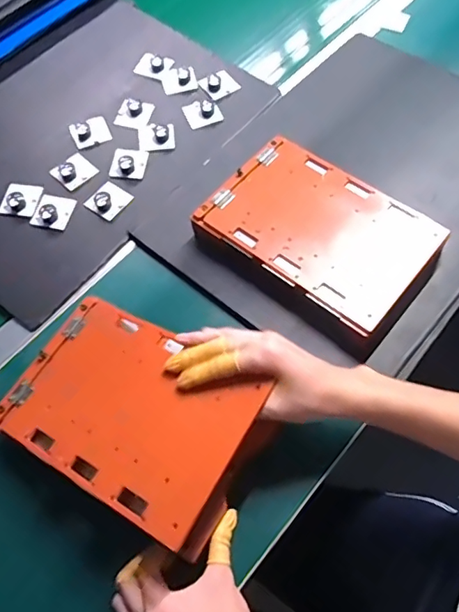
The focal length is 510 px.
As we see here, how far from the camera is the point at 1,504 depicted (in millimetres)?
511

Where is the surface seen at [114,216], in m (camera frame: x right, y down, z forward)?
(-0.146, -0.115, 0.656)

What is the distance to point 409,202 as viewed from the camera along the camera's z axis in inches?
25.28

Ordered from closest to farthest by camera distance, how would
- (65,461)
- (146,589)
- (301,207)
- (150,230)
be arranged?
(146,589)
(65,461)
(301,207)
(150,230)

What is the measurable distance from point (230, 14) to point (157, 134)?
1.001 m

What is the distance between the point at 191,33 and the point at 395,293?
4.425 ft

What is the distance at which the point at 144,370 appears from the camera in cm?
49.5

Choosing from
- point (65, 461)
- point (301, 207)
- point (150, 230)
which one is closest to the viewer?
point (65, 461)

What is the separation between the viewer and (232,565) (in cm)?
44.4

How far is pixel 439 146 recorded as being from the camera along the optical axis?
0.652 m

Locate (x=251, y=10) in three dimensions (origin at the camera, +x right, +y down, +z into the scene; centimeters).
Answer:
(6.3, -84.6, 145.7)

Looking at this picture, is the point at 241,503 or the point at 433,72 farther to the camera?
the point at 433,72

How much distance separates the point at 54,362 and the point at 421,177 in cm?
48.7

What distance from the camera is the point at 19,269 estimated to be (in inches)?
24.82

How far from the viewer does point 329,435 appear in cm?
48.6

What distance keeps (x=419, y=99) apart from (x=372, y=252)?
0.912 ft

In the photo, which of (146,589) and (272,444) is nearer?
(146,589)

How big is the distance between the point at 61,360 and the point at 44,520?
6.16 inches

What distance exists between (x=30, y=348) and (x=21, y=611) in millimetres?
263

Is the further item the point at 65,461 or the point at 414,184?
the point at 414,184

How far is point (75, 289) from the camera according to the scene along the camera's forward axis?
628mm

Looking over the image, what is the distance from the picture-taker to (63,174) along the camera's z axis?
2.233ft

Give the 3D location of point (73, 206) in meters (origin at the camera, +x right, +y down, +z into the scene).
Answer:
(-0.199, -0.128, 0.661)
